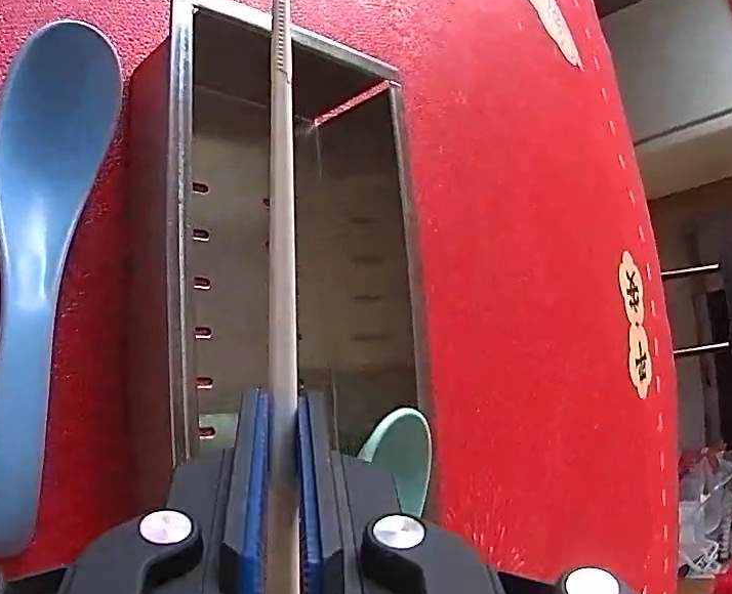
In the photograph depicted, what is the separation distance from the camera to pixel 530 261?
0.358m

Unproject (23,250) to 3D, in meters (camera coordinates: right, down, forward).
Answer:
(-0.086, -0.011, 0.142)

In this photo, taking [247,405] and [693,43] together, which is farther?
[693,43]

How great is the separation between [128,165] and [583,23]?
0.496 m

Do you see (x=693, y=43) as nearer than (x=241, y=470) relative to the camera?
No

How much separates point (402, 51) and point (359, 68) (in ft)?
0.345

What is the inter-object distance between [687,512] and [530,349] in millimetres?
2351

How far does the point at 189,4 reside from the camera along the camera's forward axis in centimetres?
16.1

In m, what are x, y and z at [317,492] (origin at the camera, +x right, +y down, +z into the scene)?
(-0.007, 0.030, 0.095)

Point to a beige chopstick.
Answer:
(280, 219)

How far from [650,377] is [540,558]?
223 mm

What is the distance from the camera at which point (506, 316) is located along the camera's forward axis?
1.080 feet

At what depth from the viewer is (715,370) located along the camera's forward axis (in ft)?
10.510

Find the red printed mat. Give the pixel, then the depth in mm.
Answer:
(488, 199), 336 mm

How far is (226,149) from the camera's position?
21.1cm

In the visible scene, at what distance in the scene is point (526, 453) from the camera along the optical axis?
324 mm

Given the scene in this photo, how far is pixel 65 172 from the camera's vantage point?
0.156 m

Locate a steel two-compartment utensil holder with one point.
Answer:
[193, 137]

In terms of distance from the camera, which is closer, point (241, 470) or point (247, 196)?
point (241, 470)

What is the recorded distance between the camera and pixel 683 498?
2380 mm
